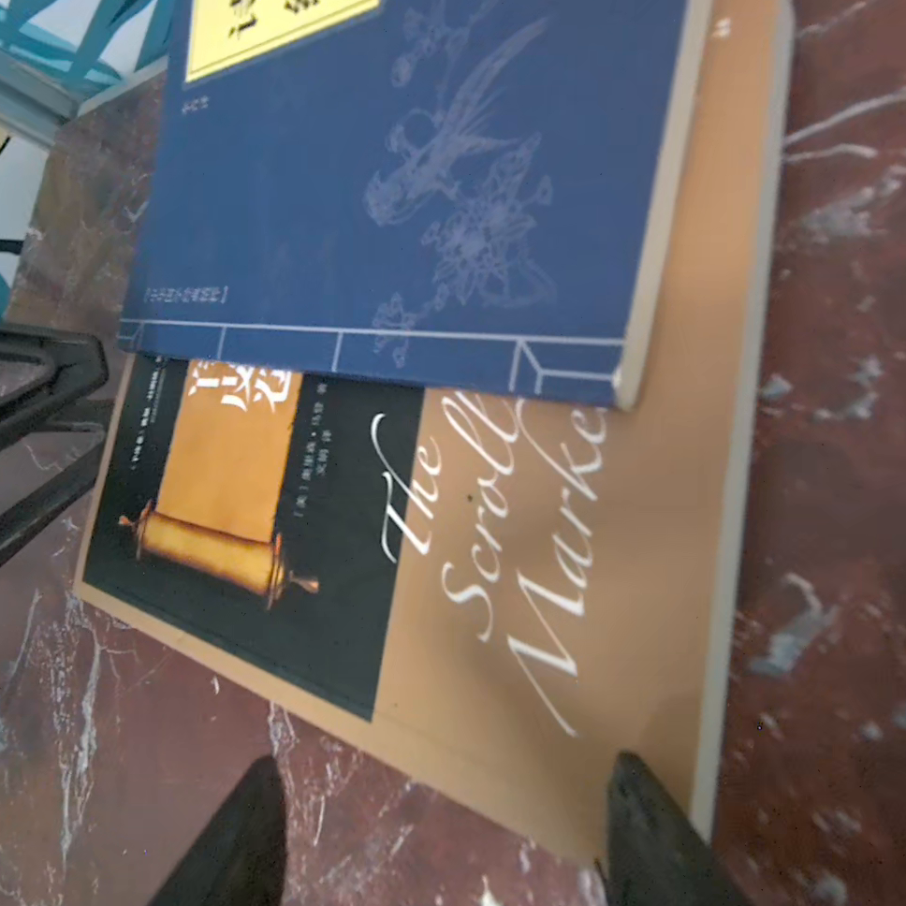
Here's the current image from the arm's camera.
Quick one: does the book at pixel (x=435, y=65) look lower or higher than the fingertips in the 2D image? higher
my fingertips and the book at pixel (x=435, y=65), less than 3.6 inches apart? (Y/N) N
